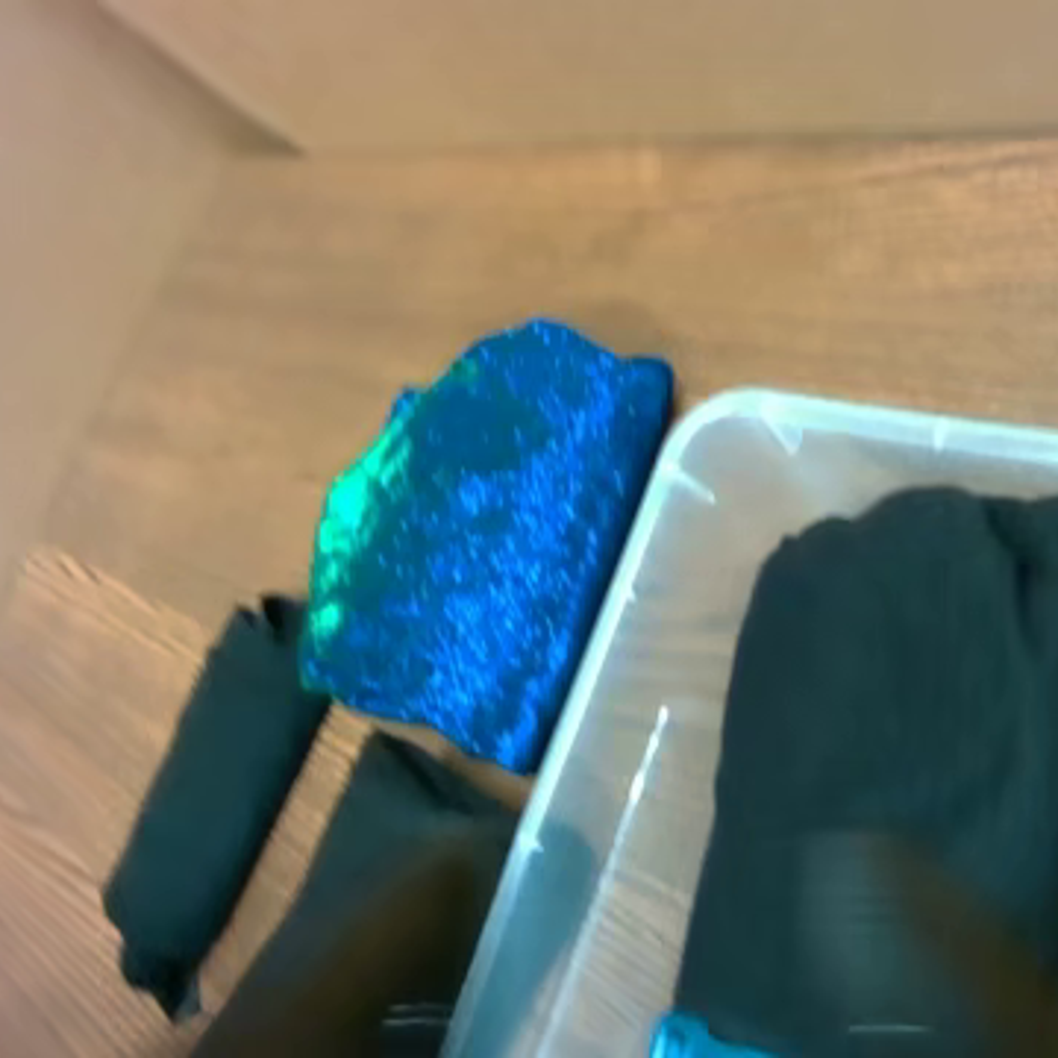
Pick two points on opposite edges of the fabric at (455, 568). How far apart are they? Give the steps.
Physical size ≈ 20.5 cm
Endpoints: (399, 718), (548, 325)
Size in pixels = √((548 − 399)² + (718 − 325)²) = 420 px
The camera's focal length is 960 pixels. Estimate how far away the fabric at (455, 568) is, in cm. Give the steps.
Distance from the camera = focal length × physical size / size in pixels = 960 × 20.5 / 420 = 46.9 cm
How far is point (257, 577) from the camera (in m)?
0.621
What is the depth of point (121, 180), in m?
0.794
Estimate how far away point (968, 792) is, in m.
0.249
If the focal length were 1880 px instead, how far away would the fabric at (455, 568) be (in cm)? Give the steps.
Distance from the camera = focal length × physical size / size in pixels = 1880 × 20.5 / 420 = 91.8 cm
